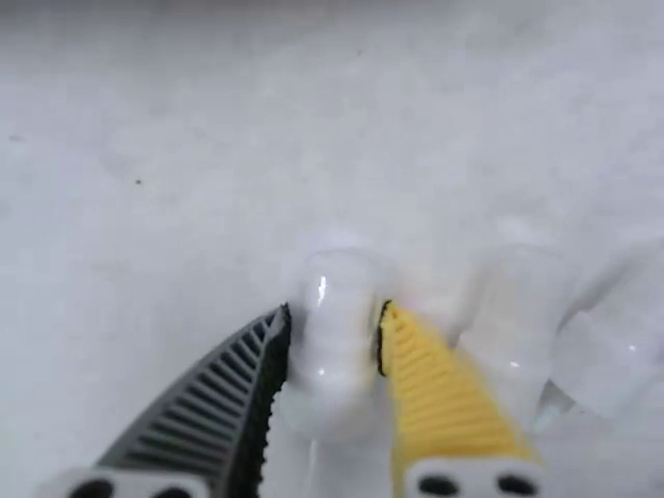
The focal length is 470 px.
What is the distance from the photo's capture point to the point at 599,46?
0.118 metres

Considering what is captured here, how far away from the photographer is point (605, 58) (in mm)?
119

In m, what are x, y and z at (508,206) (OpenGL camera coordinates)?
(0.051, 0.013, -0.136)

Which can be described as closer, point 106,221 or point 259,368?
point 259,368

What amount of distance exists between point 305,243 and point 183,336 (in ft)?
0.185

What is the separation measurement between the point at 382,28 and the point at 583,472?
0.537 feet

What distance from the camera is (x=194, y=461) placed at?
82 millimetres

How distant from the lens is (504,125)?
0.416 feet

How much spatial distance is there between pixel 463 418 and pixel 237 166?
3.55 inches

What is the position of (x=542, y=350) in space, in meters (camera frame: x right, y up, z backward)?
(0.060, -0.028, -0.133)

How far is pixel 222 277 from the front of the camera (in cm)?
15.2

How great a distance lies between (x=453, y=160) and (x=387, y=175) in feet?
0.062

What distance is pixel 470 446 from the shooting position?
8.9cm

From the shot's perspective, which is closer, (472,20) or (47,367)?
(472,20)

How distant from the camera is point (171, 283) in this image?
154 millimetres

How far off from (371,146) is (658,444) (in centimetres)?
14.4

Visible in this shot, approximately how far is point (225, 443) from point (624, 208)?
0.404ft

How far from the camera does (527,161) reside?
0.130m

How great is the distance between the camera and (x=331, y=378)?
12.8cm

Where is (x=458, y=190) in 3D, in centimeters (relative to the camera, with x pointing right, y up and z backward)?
(3.6, 1.8, -13.5)
